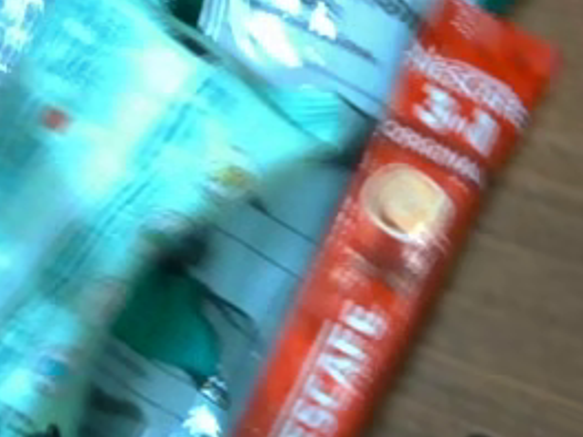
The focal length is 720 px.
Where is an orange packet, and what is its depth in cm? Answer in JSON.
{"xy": [475, 76], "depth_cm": 16.9}
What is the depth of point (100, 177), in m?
0.159
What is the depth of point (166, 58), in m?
0.155
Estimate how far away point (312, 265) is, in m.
0.175
